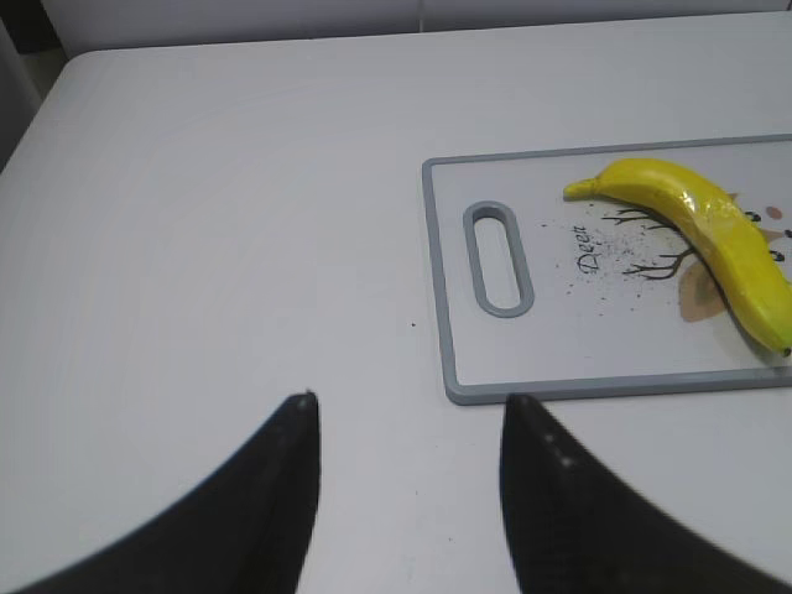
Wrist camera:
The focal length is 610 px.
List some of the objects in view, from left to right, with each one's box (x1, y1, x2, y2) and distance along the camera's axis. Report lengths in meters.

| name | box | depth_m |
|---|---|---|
| white cutting board | [423, 136, 792, 403] | 0.405 |
| yellow banana | [564, 158, 792, 355] | 0.375 |

